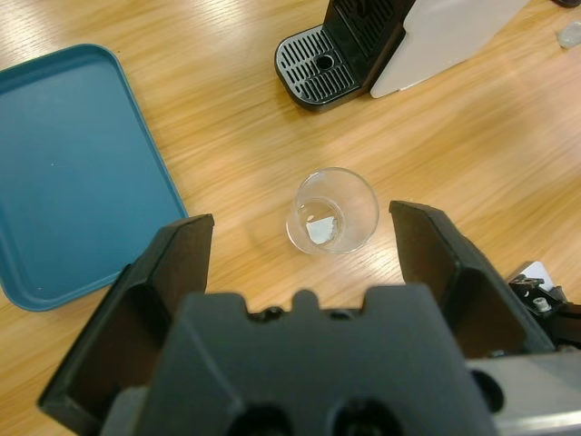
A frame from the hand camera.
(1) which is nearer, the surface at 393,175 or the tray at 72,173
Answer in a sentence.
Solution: Comparing the surface at 393,175 with the tray at 72,173, the nearer to the camera is the tray at 72,173.
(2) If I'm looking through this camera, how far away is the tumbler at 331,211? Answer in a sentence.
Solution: The camera's distance to the tumbler at 331,211 comes out to 11.9 in.
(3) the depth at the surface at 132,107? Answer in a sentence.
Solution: The surface at 132,107 has a depth from the camera of 10.9 in.
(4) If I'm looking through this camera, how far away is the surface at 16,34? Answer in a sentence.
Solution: From where the picture was taken, the surface at 16,34 is about 10.5 in away.
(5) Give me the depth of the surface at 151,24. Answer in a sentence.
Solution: The surface at 151,24 appears at a camera distance of 11.5 in.
